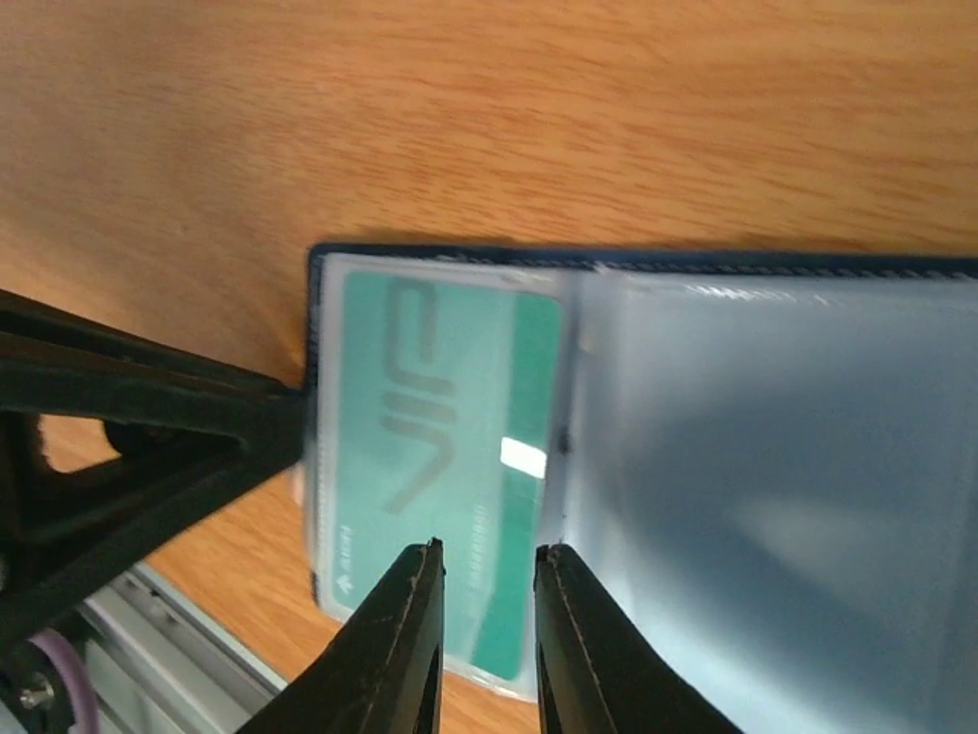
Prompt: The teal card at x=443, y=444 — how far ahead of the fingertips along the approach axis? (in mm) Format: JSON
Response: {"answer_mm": 40}

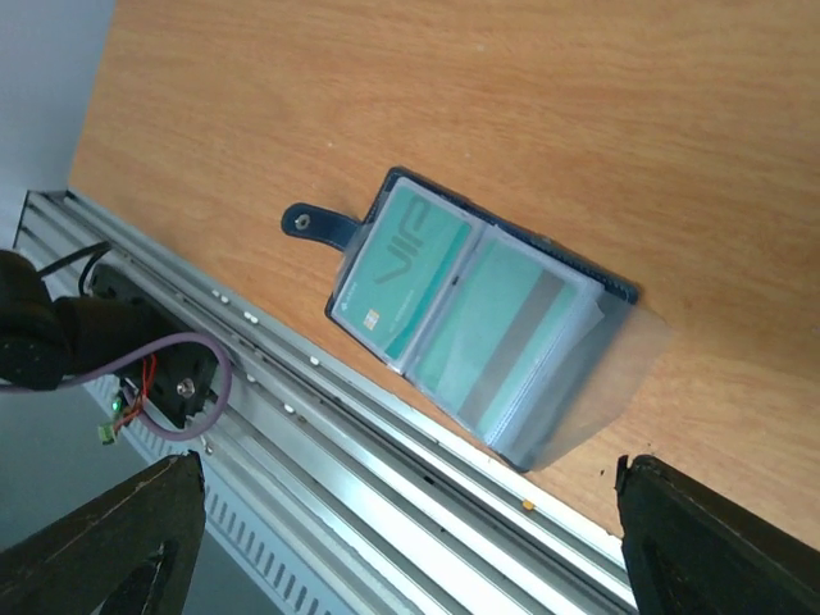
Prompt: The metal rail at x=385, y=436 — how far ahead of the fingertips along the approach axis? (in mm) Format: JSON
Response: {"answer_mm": 176}

